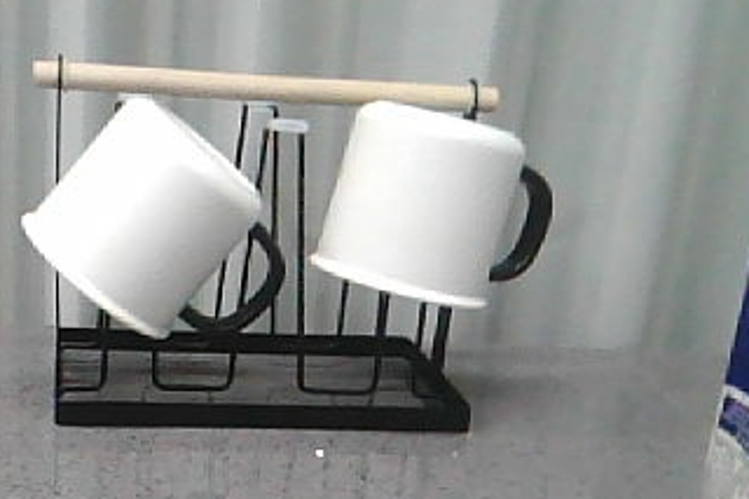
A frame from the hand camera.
true width of the cup @ (427,183): 9 centimetres.
the cup @ (427,183) distance from lens: 55 centimetres.
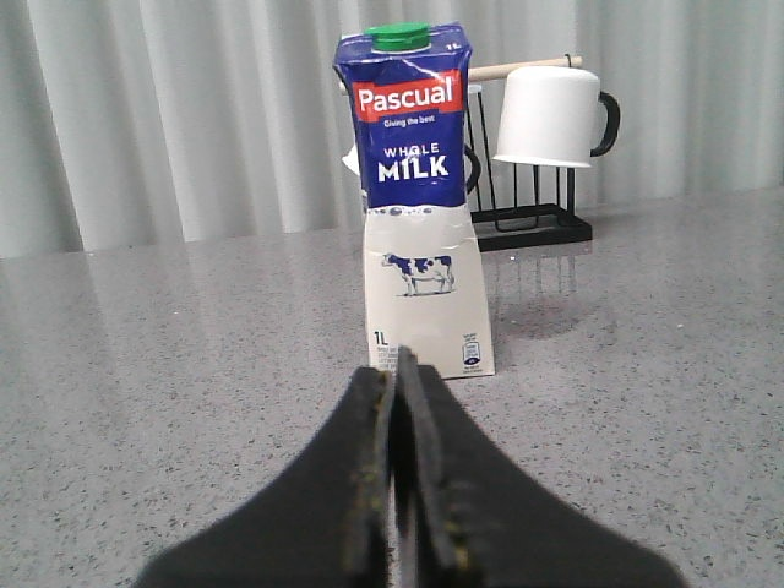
the cup @ (548,113) distance from lens: 55 centimetres.
